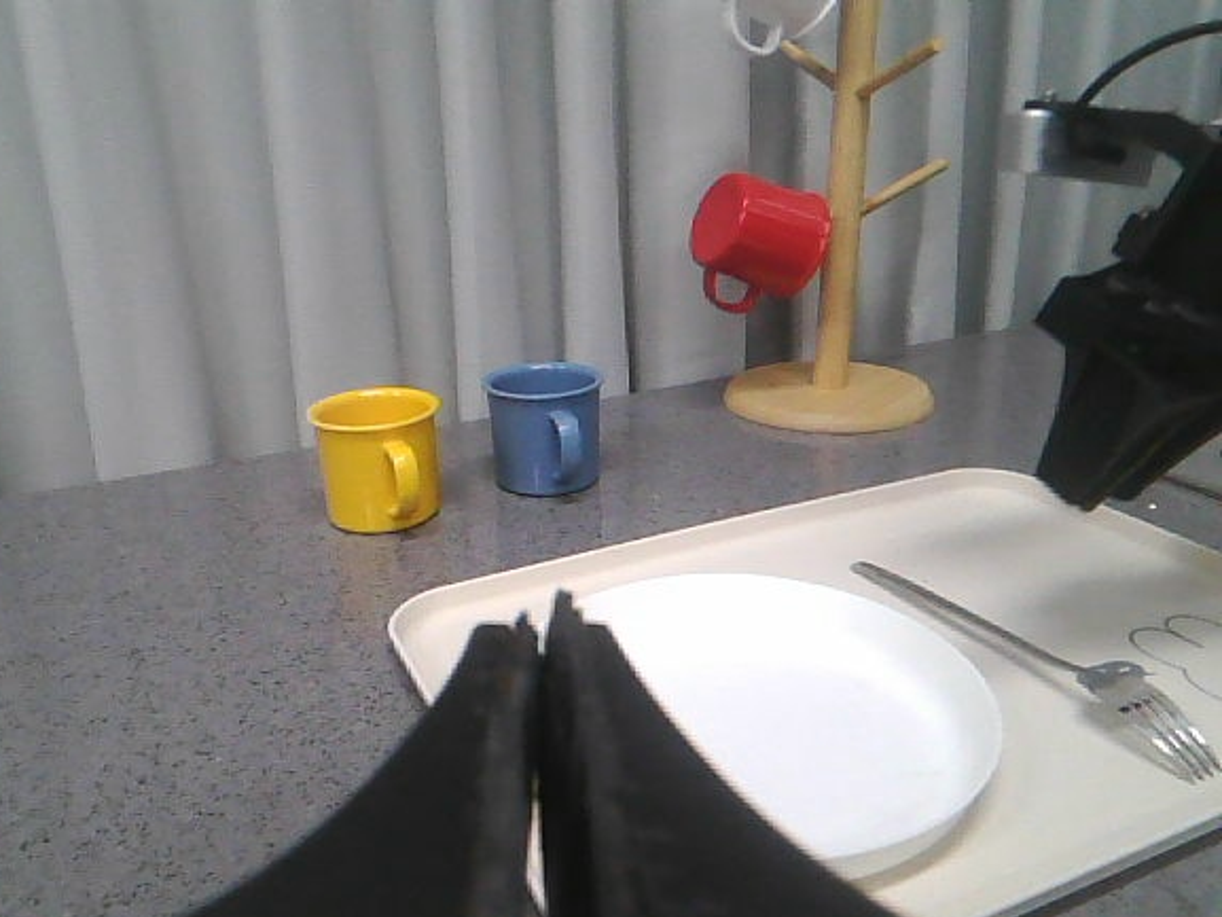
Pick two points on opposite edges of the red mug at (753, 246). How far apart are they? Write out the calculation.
Real size ≈ 9.4 cm
Endpoints: (690, 228), (818, 265)
Apparent size = √((818 − 690)² + (265 − 228)²) = 133 px
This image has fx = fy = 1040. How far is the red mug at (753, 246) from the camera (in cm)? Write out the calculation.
Distance = focal length × real size / apparent size = 1040 × 9.4 / 133 = 73.5 cm
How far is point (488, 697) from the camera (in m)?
0.098
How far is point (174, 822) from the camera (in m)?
0.374
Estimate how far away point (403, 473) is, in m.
0.577
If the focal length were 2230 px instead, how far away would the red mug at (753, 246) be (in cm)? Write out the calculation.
Distance = focal length × real size / apparent size = 2230 × 9.4 / 133 = 157.6 cm
